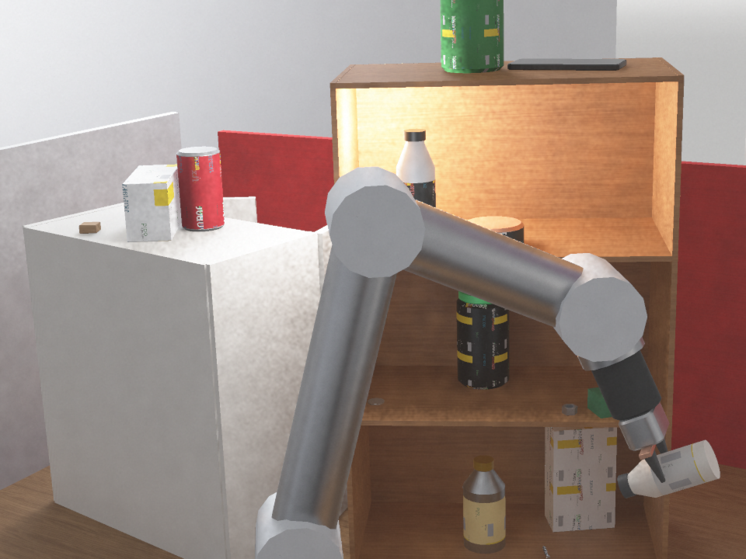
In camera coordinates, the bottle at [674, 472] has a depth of 152 cm.
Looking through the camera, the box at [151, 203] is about 182 cm away.
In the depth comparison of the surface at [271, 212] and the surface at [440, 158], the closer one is the surface at [440, 158].
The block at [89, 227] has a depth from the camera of 189 cm.
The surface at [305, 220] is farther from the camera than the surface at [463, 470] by 49 cm.
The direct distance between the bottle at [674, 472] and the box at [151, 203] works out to 84 cm.
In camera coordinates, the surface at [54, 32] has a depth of 434 cm.
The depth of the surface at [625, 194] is 185 cm.
